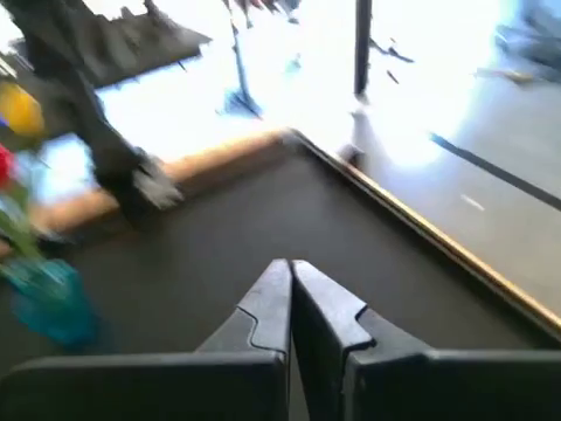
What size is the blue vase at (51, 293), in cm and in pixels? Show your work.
Real size: about 11.1 cm
Opposite edges: (50, 260), (53, 339)
Apparent size = sqrt((53 - 50)^2 + (339 - 260)^2) = 79 px
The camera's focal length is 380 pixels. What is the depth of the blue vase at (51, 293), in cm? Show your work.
Depth = focal length * real size / apparent size = 380 * 11.1 / 79 = 53.4 cm
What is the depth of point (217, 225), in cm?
67.9
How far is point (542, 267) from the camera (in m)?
1.534
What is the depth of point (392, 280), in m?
0.549
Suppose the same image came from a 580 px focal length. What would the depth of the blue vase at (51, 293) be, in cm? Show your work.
Depth = focal length * real size / apparent size = 580 * 11.1 / 79 = 81.5 cm
